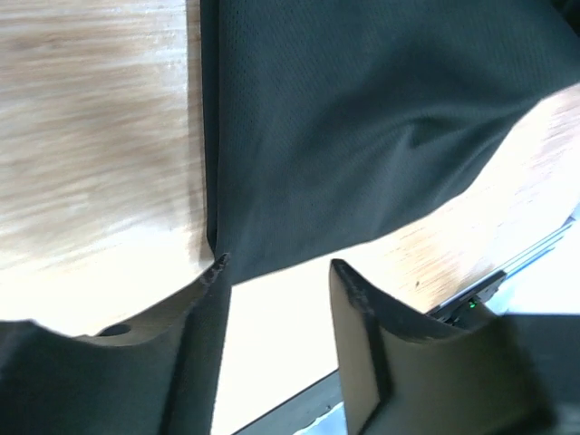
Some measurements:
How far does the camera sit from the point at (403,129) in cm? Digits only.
19.9
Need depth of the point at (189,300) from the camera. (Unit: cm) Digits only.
9.8
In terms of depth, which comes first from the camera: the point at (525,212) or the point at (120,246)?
point at (120,246)
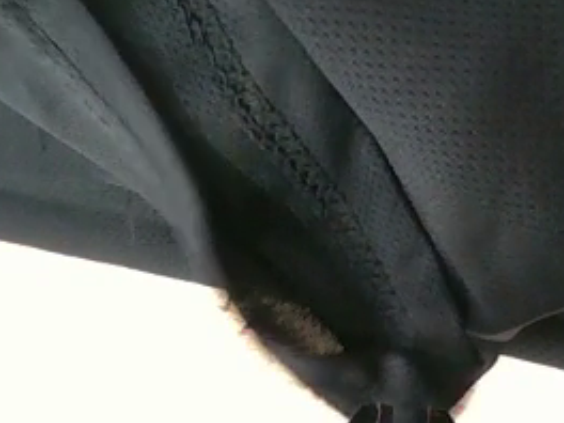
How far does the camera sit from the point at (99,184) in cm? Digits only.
19.2
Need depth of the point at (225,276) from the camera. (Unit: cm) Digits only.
16.4
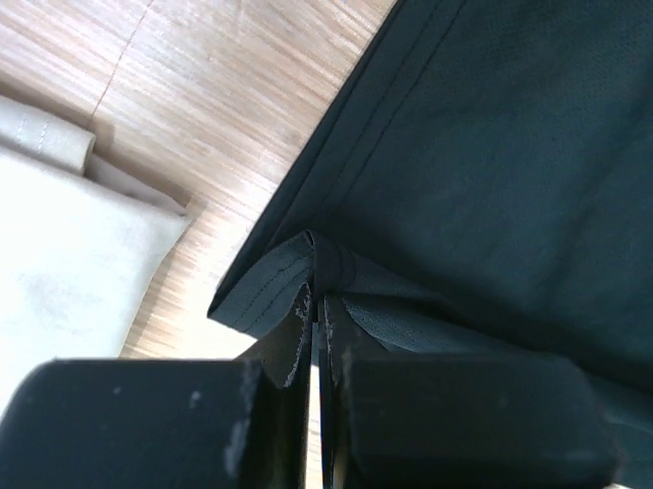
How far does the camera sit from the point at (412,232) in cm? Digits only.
17.0
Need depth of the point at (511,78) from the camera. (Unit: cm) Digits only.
13.4
